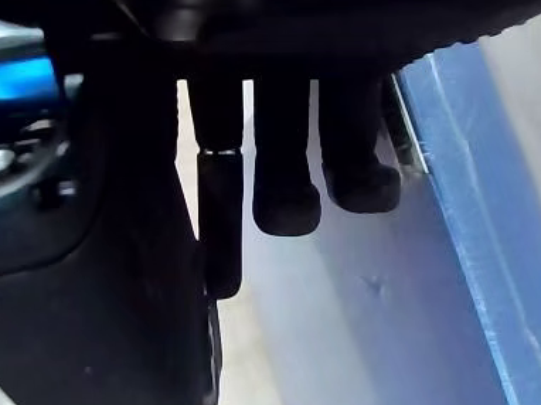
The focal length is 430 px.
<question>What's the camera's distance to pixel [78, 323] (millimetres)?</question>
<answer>Its depth is about 52 millimetres.</answer>
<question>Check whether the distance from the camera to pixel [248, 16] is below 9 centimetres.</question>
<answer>yes</answer>
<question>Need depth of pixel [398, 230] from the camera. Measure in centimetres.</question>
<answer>It's about 14 centimetres away.</answer>
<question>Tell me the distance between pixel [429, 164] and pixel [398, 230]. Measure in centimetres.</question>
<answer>Just about 3 centimetres.</answer>
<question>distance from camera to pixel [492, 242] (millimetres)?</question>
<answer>I'd estimate 121 millimetres.</answer>
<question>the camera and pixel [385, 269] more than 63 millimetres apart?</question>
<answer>yes</answer>
